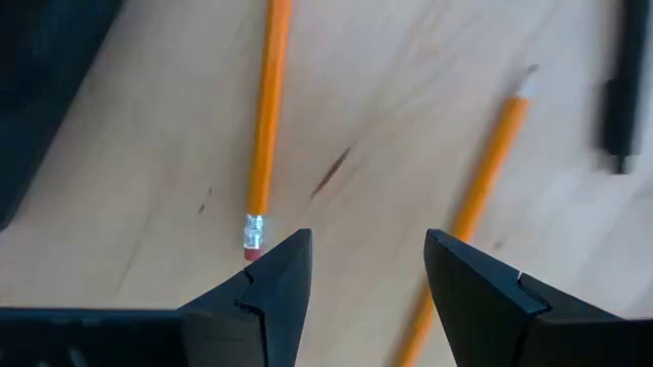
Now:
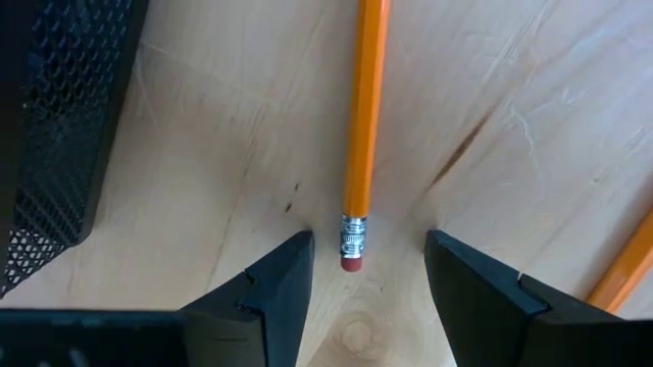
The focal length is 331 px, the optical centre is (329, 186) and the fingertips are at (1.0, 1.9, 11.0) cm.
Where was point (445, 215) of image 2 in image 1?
[322, 217]
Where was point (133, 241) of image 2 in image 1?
[49, 238]
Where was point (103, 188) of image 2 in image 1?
[28, 187]
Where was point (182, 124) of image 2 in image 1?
[114, 137]
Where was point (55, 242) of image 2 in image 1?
out of view
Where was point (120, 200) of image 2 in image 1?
[43, 200]
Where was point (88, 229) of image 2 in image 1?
[8, 220]
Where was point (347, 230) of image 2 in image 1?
[250, 225]
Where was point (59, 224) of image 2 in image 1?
out of view
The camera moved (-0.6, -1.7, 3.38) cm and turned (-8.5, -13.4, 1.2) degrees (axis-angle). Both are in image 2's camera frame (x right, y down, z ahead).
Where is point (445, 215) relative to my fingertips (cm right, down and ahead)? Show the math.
Match in image 1: (322, 217)
Lens distortion: small
With the camera's turn undone = (322, 217) rotated by (8.5, 13.4, -1.2) degrees = (401, 167)
Disparity in y = 167 - 215 = -48 px
Pixels from centre = 167 - 186 = -19 px
Depth = (focal length * move down - pixels from centre * move ahead) / disparity = (331 * (-1.7) - (-19) * 3.38) / (-48) = (-562.7 - (-64.22)) / (-48) = -498.48 / (-48) = 10.4 cm
Right of the camera = (x - centre x) * depth / focal length = (445 - 329) * 10.4 / 331 = 3.6 cm
Down from the camera = (y - centre y) * depth / focal length = (215 - 186) * 10.4 / 331 = 0.9 cm
From the fingertips = (right, down, depth) - fingertips = (3.6, 0.9, 10.4) - (1.0, 1.9, 11.0) = (2.6, -1.0, -0.6) cm
Would the fingertips close on that exact spot? maybe
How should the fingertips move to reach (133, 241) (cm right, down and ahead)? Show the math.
Match in image 1: (49, 238)
Lens distortion: small
With the camera's turn undone = (49, 238) rotated by (8.5, 13.4, -1.2) degrees = (164, 189)
Disparity in y = 189 - 241 = -52 px
Pixels from centre = 189 - 186 = 3 px
Depth = (focal length * move down - pixels from centre * move ahead) / disparity = (331 * (-1.7) - 3 * 3.38) / (-52) = (-562.7 - 10.14) / (-52) = -572.84 / (-52) = 11.0 cm
Right of the camera = (x - centre x) * depth / focal length = (133 - 329) * 11.0 / 331 = -6.5 cm
Down from the camera = (y - centre y) * depth / focal length = (241 - 186) * 11.0 / 331 = 1.8 cm
From the fingertips = (right, down, depth) - fingertips = (-6.5, 1.8, 11.0) - (1.0, 1.9, 11.0) = (-7.5, -0.1, 0.0) cm
Would the fingertips close on that exact spot? no
